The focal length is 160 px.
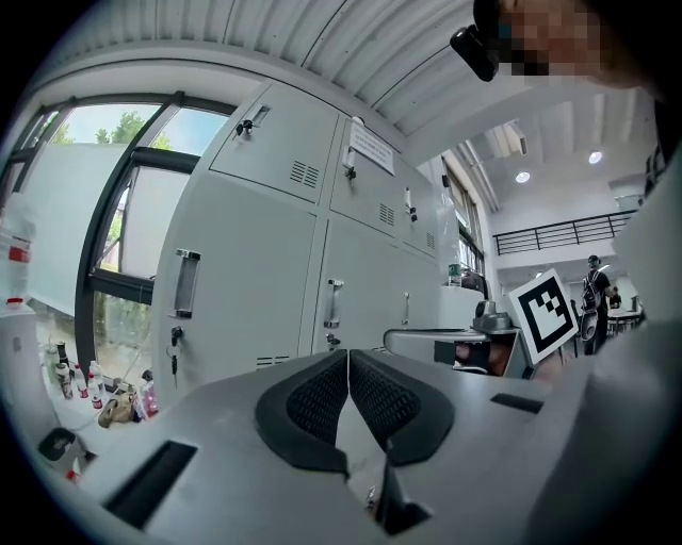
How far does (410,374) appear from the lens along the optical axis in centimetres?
6.6

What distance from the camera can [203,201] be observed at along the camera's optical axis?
8.62 inches

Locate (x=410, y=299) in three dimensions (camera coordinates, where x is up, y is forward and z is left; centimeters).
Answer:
(-9.6, 53.6, -23.3)

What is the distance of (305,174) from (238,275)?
11.23 inches

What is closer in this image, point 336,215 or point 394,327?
point 336,215

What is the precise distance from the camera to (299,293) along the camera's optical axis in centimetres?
32.8

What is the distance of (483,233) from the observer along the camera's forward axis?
14.237ft

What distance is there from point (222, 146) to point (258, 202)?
0.572 ft

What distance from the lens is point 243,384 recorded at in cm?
5.4

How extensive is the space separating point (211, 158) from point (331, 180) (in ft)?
0.967

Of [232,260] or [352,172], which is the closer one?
[232,260]

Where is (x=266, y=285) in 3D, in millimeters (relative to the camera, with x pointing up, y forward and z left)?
(-26, 287, 145)

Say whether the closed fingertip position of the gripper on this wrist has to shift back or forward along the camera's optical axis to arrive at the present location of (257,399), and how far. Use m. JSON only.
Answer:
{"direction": "back", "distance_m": 0.063}

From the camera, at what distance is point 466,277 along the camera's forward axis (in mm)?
1954

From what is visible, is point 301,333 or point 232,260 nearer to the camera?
point 232,260

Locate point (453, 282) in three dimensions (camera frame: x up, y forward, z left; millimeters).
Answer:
(-52, 719, -549)

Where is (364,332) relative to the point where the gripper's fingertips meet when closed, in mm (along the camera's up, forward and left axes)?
(-107, 298, -47)

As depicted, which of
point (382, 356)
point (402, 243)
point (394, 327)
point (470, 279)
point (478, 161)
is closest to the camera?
point (382, 356)

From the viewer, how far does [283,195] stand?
32.5 cm

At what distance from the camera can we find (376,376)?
7.4 centimetres

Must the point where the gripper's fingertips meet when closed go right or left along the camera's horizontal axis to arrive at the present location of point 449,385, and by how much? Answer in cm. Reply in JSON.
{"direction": "right", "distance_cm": 3.7}

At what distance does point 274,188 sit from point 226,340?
12.44 inches

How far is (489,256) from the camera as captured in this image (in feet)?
13.537

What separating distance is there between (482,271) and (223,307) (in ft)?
19.230

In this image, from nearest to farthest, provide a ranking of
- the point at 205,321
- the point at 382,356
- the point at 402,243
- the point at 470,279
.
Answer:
the point at 382,356, the point at 205,321, the point at 402,243, the point at 470,279

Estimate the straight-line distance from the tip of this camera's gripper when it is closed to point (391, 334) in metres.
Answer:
0.065

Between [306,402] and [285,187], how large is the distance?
385 millimetres
